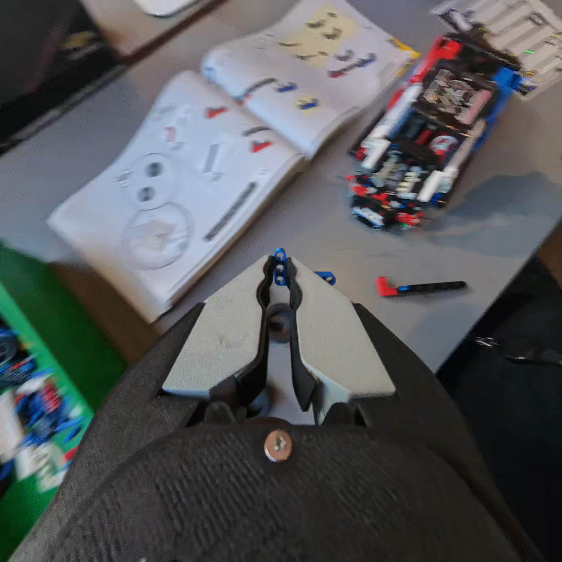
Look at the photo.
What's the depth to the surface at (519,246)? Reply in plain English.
11.7 inches from the camera.
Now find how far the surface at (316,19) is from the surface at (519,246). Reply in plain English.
~17.3 inches
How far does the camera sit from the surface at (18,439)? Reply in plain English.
Approximately 9.2 inches.
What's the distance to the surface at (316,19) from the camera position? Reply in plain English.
Around 14.3 inches.
